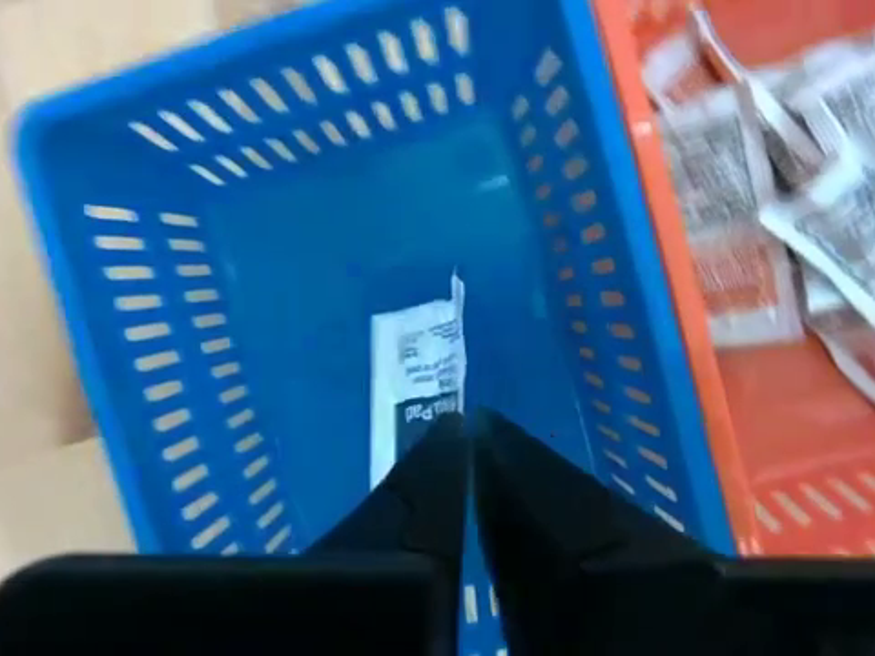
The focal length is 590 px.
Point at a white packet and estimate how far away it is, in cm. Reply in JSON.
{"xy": [722, 175], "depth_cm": 14.4}
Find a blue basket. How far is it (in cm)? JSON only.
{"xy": [374, 146], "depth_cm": 16.0}
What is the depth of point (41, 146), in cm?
11.5
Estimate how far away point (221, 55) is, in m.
0.110
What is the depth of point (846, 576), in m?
0.034
